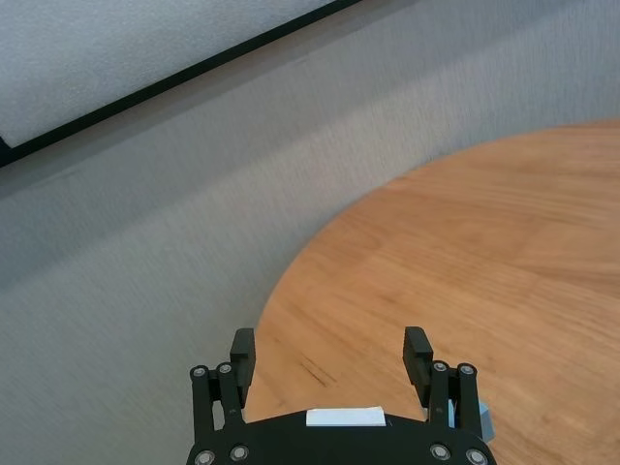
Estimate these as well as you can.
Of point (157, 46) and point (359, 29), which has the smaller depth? Point (157, 46)
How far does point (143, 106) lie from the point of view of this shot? 422 millimeters
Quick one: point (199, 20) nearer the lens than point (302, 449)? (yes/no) No
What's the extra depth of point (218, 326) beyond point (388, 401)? 281 millimeters
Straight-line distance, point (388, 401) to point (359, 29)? 428 millimeters
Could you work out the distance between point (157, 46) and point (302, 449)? 412 millimeters
